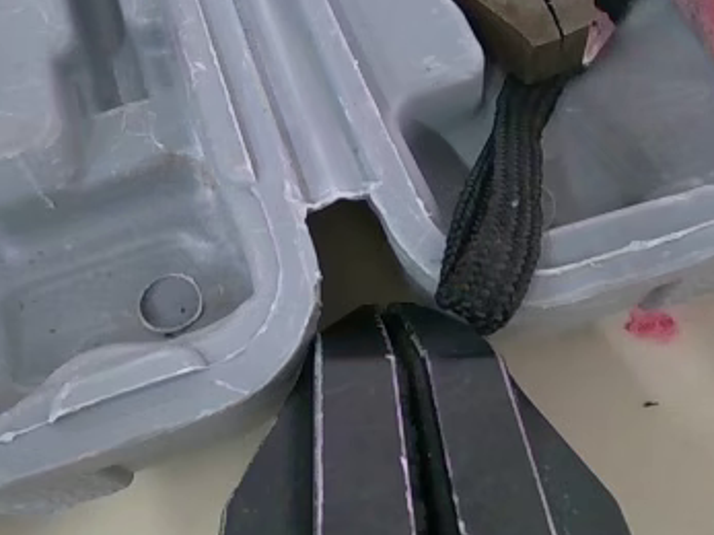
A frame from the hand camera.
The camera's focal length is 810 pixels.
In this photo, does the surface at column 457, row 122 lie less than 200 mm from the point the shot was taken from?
Yes
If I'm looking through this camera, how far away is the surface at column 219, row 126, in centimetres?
Close to 9.3 cm.
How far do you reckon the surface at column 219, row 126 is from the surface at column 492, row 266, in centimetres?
That's roughly 3.6 cm.
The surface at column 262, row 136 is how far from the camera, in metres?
Depth: 0.093 m.
